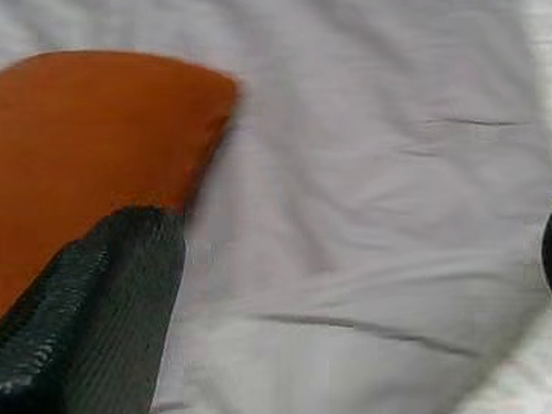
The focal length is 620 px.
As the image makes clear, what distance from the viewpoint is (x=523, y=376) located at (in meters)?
0.360

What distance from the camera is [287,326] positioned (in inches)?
13.48

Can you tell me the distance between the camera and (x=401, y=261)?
39.4cm

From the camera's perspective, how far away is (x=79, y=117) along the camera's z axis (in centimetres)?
43.6

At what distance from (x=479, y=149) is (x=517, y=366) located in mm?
199

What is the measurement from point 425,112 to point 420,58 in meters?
0.097

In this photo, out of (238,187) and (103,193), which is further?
(238,187)

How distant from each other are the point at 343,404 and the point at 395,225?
0.171 meters

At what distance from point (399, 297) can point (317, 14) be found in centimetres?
46.9

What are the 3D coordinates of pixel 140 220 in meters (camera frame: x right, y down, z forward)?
(-0.020, 0.002, 0.093)

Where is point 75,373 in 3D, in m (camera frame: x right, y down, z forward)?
(-0.021, 0.017, 0.066)

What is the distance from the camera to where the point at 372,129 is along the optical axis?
54.0cm

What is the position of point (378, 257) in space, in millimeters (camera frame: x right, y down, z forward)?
(70, 34, 415)

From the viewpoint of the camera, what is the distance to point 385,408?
31.2 centimetres

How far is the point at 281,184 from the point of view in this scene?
0.497m

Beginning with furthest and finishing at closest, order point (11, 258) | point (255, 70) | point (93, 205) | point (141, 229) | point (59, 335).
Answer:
point (255, 70), point (93, 205), point (11, 258), point (141, 229), point (59, 335)

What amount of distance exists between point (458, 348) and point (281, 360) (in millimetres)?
99

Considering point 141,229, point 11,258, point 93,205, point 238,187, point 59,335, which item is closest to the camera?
point 59,335

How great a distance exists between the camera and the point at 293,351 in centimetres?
32.9

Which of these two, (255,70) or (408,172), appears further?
(255,70)

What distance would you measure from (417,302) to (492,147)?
8.26 inches

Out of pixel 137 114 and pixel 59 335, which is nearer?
pixel 59 335

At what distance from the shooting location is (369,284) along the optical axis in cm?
36.8
